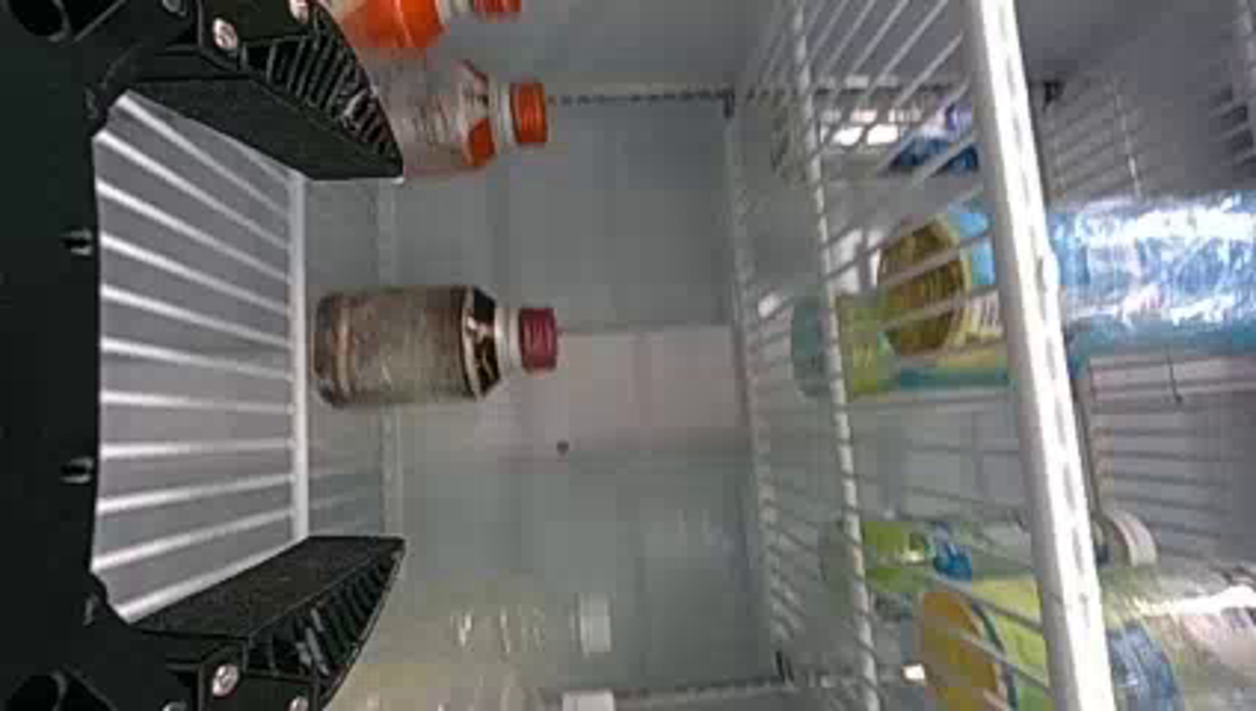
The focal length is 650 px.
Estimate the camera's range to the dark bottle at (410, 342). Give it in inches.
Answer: Around 13.2 in.
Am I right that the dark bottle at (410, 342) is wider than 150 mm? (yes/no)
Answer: No.
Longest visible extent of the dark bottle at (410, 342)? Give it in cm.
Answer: Around 12.5 cm.
